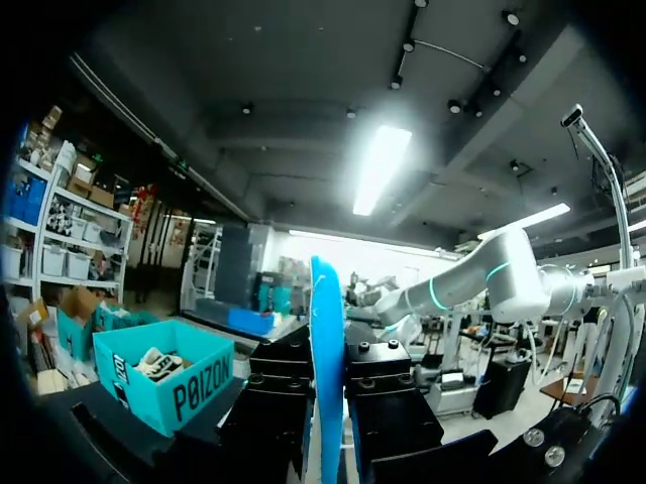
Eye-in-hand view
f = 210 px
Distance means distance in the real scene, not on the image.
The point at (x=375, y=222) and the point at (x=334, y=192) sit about 1.2 m from each other.
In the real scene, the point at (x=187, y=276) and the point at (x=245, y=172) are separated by 2.3 m, point to point.
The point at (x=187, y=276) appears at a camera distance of 3.5 m.
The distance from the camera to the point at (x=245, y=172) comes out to 3.7 m.
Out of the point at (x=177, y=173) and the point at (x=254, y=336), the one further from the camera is the point at (x=177, y=173).
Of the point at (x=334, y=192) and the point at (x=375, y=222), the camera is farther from the point at (x=375, y=222).
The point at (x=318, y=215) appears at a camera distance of 4.6 m.
